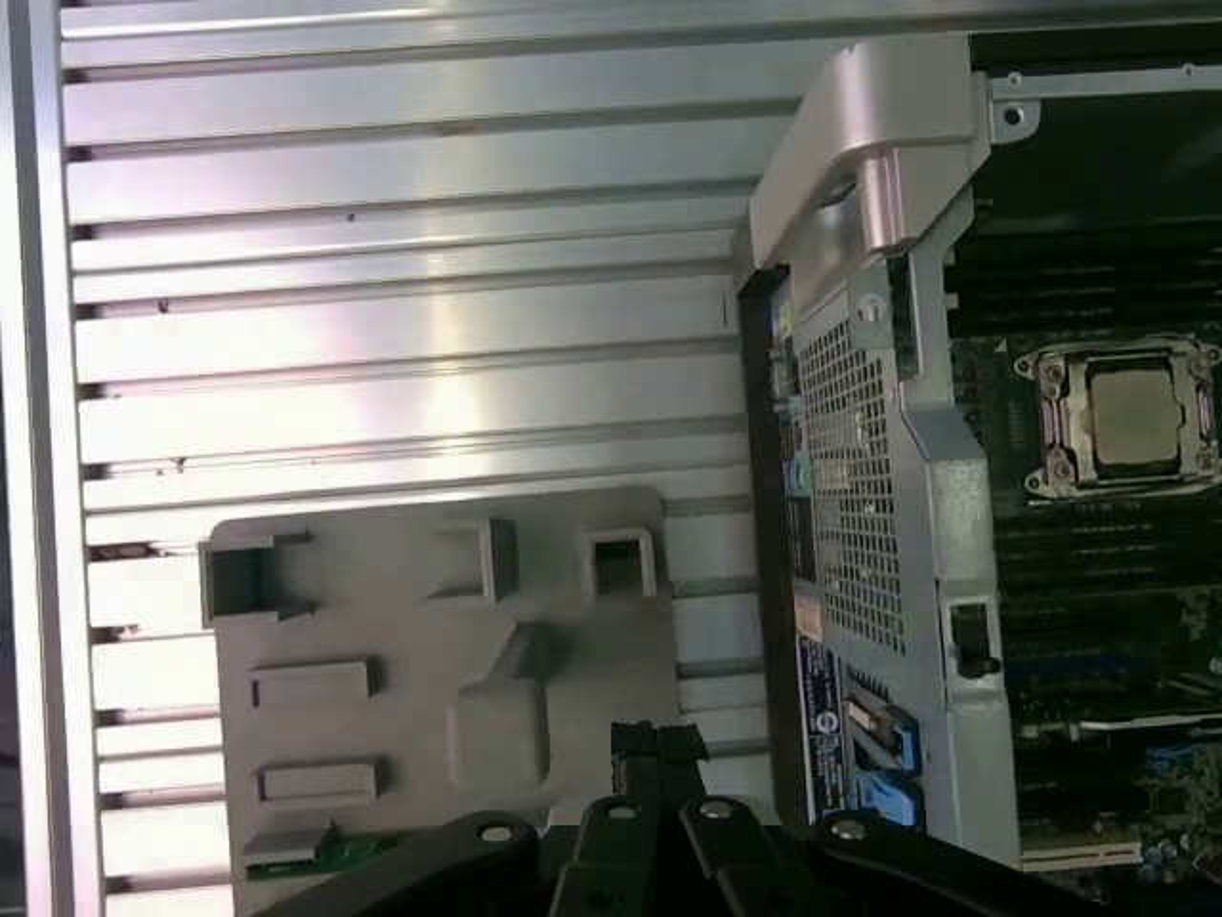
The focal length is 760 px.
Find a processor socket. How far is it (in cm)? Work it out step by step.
Pixel: (1127, 405)
Edge pixels: (1117, 343), (1125, 493)
Size in the image = sqrt((1125 - 1117)**2 + (493 - 343)**2) = 150 px
Real size ~ 7.2 cm
Depth = focal length * real size / size in the image = 760 * 7.2 / 150 = 36.5 cm
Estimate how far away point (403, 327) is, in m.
0.372
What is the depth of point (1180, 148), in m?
0.276
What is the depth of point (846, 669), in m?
0.306
